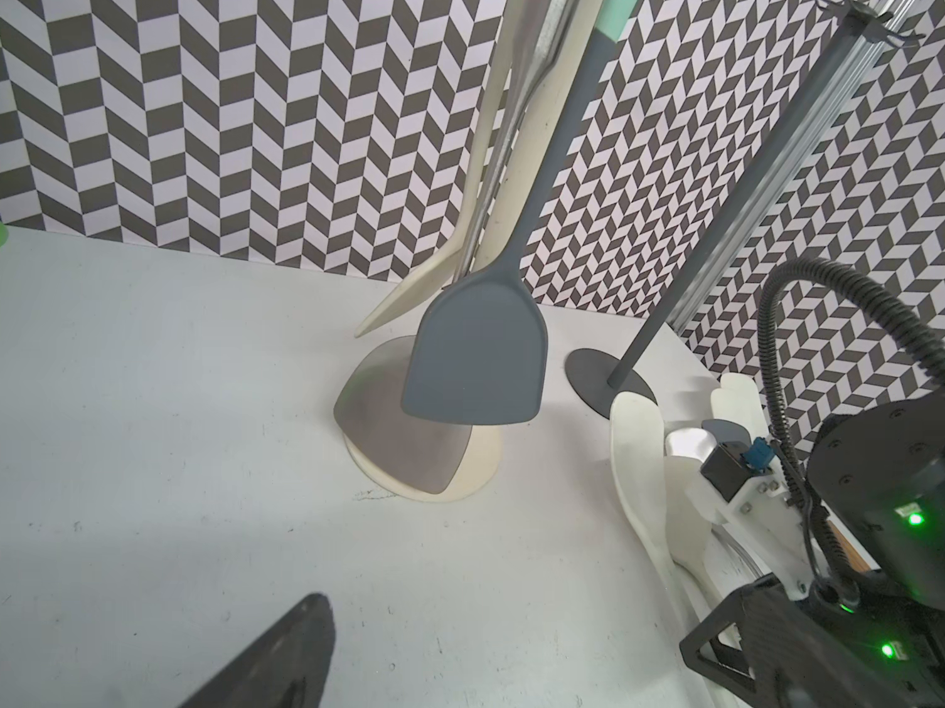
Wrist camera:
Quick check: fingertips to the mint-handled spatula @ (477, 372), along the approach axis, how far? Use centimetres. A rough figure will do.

18

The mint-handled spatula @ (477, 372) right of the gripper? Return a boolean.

false

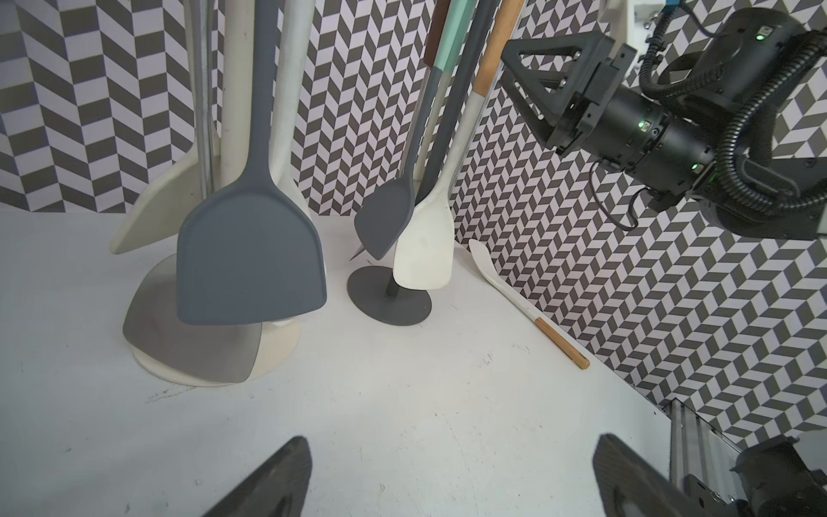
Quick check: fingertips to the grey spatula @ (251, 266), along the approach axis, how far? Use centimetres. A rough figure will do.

13

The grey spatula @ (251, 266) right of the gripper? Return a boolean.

false

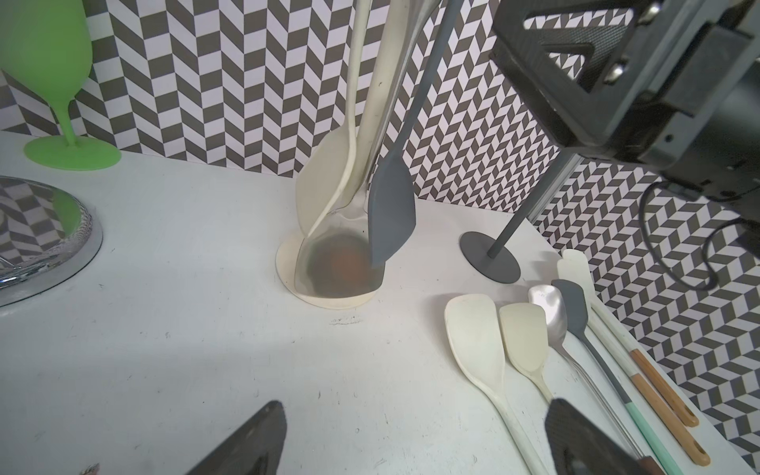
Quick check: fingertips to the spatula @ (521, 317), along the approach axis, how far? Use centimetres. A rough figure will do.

24

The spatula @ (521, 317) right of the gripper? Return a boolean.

true

